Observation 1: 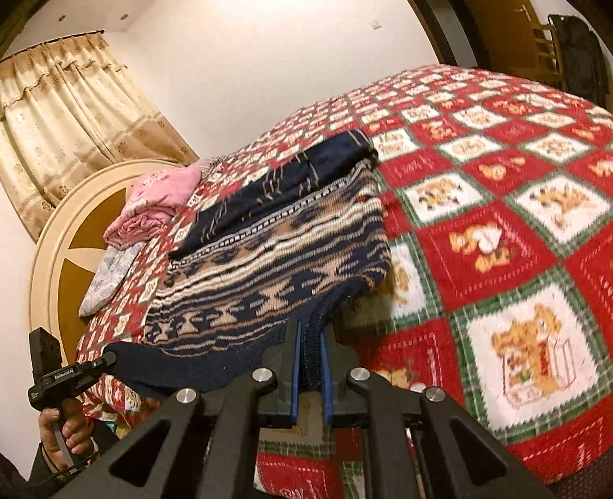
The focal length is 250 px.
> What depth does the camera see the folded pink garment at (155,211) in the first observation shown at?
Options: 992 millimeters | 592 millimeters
992 millimeters
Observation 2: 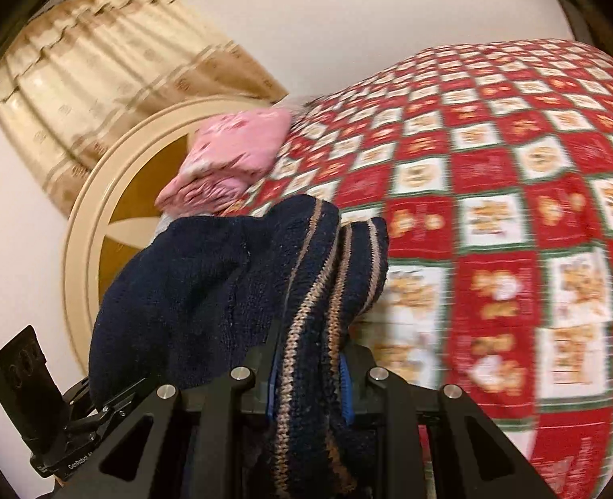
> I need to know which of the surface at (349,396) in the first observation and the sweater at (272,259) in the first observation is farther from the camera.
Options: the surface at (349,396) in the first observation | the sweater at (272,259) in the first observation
the sweater at (272,259) in the first observation
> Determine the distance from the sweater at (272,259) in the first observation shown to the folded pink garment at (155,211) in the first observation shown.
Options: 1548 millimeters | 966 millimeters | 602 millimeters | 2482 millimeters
966 millimeters
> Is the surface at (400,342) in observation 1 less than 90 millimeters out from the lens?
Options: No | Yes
No
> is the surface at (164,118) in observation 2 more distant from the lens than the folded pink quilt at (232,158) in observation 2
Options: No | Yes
Yes
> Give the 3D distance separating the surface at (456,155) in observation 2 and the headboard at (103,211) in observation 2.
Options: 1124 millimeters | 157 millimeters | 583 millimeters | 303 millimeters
1124 millimeters
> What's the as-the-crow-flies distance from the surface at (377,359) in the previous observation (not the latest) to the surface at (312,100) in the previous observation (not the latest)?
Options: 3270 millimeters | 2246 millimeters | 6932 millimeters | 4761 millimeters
2246 millimeters
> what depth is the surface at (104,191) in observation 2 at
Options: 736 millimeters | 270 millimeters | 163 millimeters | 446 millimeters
736 millimeters
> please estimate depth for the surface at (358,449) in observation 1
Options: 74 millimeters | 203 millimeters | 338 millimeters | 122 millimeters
122 millimeters
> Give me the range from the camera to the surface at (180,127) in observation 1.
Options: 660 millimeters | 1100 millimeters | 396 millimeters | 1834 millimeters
1834 millimeters
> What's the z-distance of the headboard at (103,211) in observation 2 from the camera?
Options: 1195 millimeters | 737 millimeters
737 millimeters
